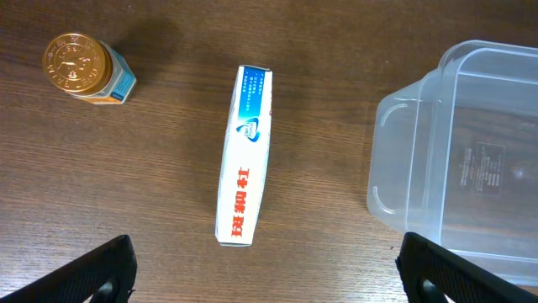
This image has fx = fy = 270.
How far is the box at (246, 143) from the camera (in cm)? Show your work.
Real span ≈ 12.1 cm
Opposite edges: (233, 245), (256, 68)
Apparent span = sqrt((256 - 233)^2 + (245 - 68)^2) = 178 px
Depth = focal length * real span / apparent span = 270 * 12.1 / 178 = 18.4 cm
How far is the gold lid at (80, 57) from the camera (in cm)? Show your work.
Real span ≈ 3.8 cm
Opposite edges: (64, 90), (91, 38)
Apparent span = sqrt((91 - 64)^2 + (90 - 38)^2) = 59 px
Depth = focal length * real span / apparent span = 270 * 3.8 / 59 = 17.4 cm
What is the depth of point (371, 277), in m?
0.25
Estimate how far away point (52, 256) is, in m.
0.22
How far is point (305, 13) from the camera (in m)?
0.24
